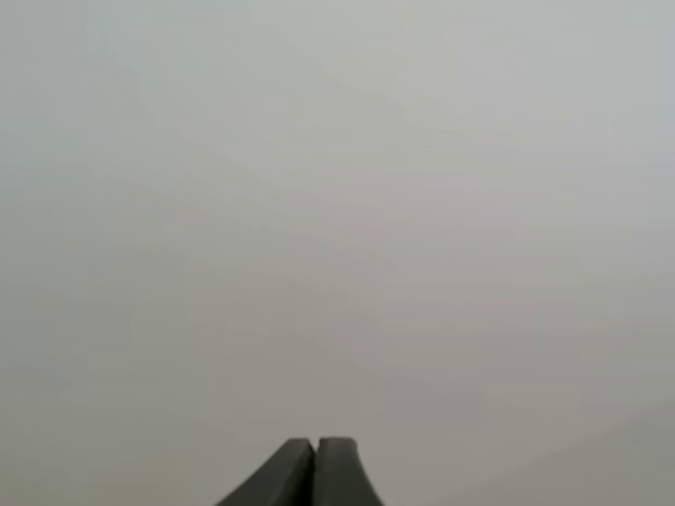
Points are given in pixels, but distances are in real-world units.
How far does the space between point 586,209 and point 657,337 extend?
4.29 inches

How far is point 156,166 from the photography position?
0.453 metres

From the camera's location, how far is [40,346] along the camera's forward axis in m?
0.496

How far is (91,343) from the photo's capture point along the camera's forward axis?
488 millimetres

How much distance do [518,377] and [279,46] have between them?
0.293 m

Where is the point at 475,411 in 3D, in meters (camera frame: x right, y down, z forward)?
(0.107, 0.122, 0.445)

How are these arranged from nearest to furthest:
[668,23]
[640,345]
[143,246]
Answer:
[668,23] < [640,345] < [143,246]

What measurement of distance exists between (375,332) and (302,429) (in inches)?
4.05

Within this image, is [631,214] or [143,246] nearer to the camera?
[631,214]

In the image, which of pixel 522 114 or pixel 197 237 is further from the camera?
pixel 197 237

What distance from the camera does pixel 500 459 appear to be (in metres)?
0.449

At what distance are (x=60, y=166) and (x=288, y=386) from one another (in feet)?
0.777

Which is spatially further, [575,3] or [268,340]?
[268,340]

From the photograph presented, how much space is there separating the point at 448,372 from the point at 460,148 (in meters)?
0.166

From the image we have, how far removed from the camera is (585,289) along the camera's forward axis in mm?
415

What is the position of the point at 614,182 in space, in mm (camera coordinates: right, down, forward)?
(191, -49, 401)

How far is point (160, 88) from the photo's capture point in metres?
0.442

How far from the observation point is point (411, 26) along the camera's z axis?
0.408 metres

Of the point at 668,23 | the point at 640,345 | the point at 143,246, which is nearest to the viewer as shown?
the point at 668,23

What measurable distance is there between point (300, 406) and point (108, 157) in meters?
0.236

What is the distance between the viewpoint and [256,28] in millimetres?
425

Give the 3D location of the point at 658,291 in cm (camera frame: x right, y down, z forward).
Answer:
(23.0, 2.7, 40.7)

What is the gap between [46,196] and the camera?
18.54 inches
